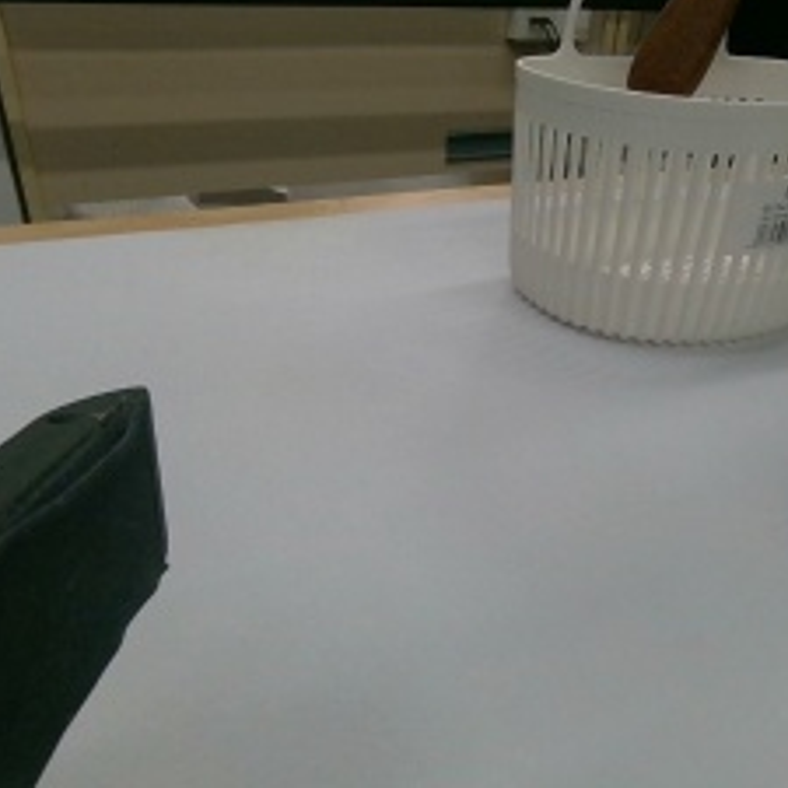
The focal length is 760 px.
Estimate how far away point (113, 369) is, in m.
0.286
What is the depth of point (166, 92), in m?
1.308
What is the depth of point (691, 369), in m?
0.306
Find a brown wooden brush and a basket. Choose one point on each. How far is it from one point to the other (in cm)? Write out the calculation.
Brown wooden brush: pixel (681, 43), depth ~ 32.6 cm
Basket: pixel (681, 190), depth ~ 28.4 cm
Difference in the image plane ~ 7.5 cm
Depth difference = 32.6 - 28.4 = 4.2 cm
Straight-line distance = sqrt(difference in the image plane**2 + depth difference**2) = sqrt(7.5**2 + 4.2**2) = 8.6 cm
